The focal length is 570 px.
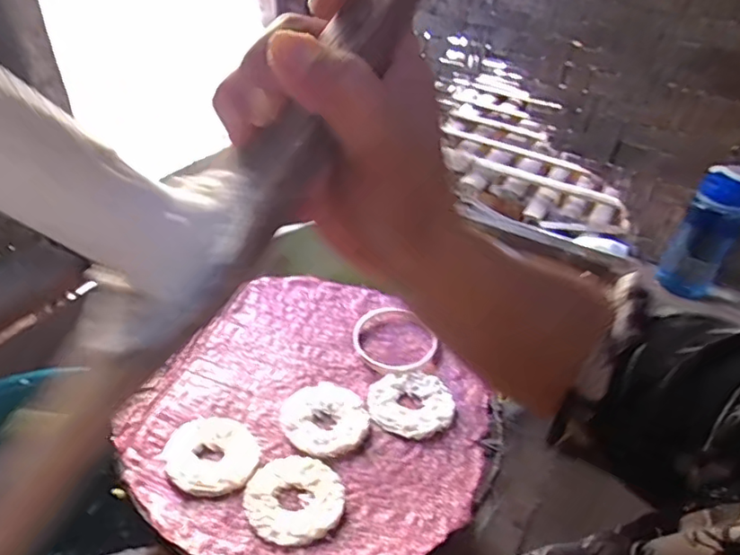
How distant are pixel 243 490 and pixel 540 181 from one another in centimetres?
80.0

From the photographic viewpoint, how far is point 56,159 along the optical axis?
152 millimetres

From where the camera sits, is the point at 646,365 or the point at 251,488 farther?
the point at 251,488

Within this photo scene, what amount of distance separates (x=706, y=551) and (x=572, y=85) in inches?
30.22

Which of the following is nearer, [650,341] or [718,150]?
[650,341]

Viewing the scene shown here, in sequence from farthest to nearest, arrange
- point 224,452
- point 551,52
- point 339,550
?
point 551,52, point 224,452, point 339,550

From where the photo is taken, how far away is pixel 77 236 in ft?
0.552

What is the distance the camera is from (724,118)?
2.554 feet

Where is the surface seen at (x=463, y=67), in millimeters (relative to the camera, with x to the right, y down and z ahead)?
(156, -352, 972)

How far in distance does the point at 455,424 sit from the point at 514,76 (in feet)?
2.035

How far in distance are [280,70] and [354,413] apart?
1.392 feet

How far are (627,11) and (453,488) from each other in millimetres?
686

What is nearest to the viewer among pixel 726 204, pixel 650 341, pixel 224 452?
pixel 650 341

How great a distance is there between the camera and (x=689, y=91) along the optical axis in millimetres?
797

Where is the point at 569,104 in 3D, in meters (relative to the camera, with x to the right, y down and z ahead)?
(0.306, -0.266, 0.898)

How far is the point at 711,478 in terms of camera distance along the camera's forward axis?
0.897 ft

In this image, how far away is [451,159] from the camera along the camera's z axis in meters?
1.082

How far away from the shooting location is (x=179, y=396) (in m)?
0.565

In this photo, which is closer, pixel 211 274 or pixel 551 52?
pixel 211 274

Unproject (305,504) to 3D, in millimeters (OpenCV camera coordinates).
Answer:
(-55, 191, 482)

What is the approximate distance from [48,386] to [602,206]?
975 mm

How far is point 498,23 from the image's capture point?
0.885 meters

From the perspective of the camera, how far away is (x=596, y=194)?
3.390 ft
